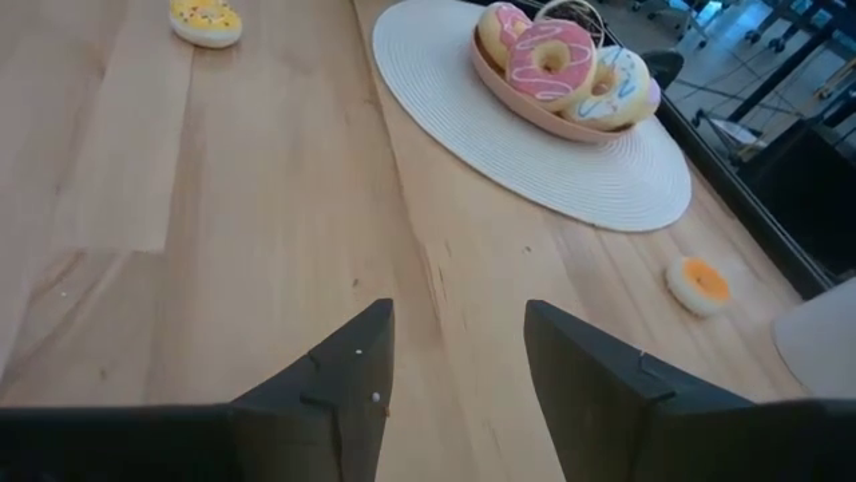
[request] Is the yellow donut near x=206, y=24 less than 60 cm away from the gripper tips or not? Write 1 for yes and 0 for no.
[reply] 1
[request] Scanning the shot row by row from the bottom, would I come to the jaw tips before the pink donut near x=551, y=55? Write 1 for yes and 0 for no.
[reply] 1
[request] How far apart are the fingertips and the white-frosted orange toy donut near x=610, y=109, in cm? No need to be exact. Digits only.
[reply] 36
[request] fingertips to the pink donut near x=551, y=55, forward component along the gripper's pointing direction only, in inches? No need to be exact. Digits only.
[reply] 13
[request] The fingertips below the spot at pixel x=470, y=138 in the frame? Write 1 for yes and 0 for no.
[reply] 1
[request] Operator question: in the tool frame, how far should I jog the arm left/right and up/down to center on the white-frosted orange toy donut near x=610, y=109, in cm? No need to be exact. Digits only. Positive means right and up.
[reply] [16, 3]
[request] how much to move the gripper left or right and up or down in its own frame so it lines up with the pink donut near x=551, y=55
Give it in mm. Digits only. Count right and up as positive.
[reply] [104, 78]
